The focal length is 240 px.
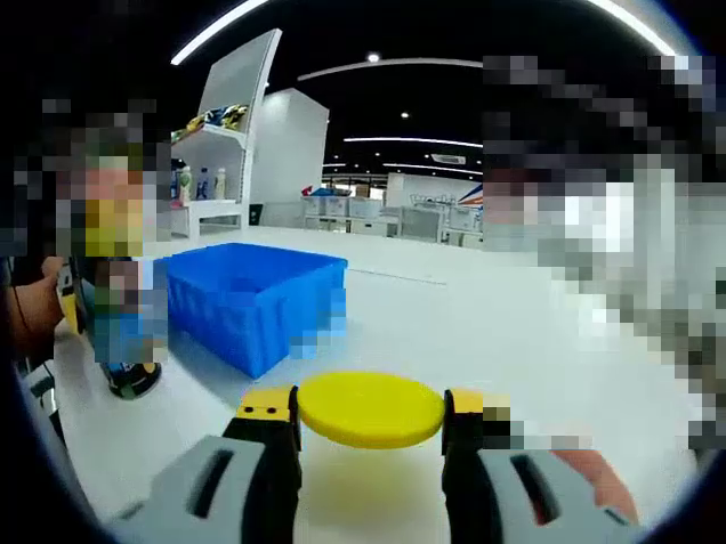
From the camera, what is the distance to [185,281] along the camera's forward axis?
17.7cm

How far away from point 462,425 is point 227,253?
15.59 inches

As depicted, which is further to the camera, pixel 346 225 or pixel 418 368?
pixel 346 225

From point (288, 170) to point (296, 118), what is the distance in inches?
30.11

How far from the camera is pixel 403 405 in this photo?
0.291 ft

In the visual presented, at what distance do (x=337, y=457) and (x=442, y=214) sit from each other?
7.744ft

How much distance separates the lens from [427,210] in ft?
7.476

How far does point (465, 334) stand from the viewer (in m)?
0.270

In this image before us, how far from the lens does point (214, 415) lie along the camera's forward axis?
12.6 cm

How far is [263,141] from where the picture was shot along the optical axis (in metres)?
2.513

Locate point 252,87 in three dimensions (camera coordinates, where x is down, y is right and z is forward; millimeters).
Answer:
(-1050, -647, 965)

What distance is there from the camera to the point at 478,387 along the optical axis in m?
0.176

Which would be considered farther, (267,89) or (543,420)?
(267,89)

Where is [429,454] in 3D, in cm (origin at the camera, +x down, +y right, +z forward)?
(11.3, 3.9, 11.3)

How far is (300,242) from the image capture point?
33.62 inches

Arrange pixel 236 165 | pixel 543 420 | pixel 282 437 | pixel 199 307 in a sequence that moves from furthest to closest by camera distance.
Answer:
1. pixel 236 165
2. pixel 199 307
3. pixel 543 420
4. pixel 282 437

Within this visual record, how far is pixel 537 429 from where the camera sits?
0.383 feet

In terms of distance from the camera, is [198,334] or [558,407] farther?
[198,334]

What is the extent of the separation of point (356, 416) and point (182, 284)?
205mm

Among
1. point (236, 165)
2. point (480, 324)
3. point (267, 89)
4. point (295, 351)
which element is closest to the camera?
point (295, 351)

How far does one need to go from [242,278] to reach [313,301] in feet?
0.652

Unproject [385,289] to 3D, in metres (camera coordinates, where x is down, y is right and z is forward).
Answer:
(0.030, 0.039, 0.424)

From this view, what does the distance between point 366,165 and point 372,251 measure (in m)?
4.345
